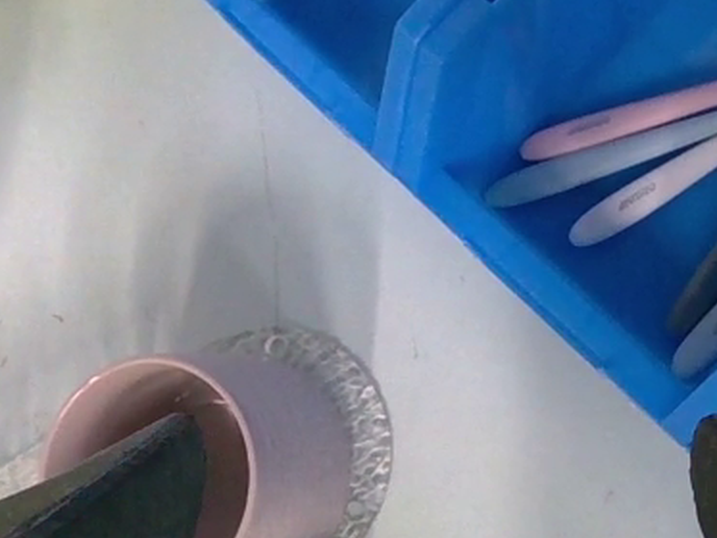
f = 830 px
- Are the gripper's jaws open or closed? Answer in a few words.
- Open, with jaws wide apart.
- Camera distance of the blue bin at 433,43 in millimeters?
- About 273 millimetres.
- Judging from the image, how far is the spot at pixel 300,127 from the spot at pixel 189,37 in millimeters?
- About 82 millimetres.
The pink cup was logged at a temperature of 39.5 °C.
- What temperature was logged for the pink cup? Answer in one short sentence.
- The pink cup was logged at 39.5 °C.
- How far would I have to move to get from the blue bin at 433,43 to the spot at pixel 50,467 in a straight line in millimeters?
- About 207 millimetres.
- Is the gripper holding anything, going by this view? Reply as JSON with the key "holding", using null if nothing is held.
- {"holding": null}
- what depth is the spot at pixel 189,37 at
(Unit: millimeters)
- About 440 millimetres.
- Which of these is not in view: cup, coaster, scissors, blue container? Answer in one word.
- Scissors
